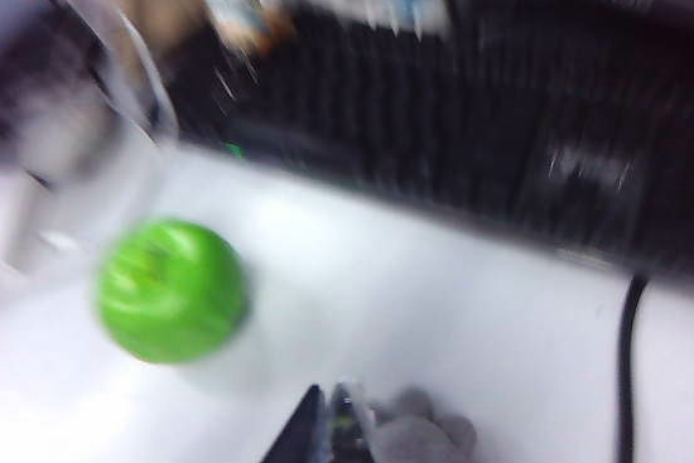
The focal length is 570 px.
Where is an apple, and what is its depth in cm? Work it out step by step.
Position in the image: (170, 290)
Edge pixels: (96, 292), (246, 292)
Size in the image = 246 - 96 = 150 px
Physical size: about 8.1 cm
Distance from the camera = focal length * physical size / size in the image = 570 * 8.1 / 150 = 30.8 cm
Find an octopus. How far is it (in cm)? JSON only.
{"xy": [419, 444], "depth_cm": 27.6}
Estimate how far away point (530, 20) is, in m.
0.426
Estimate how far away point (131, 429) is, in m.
0.341
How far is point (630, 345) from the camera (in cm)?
32.7
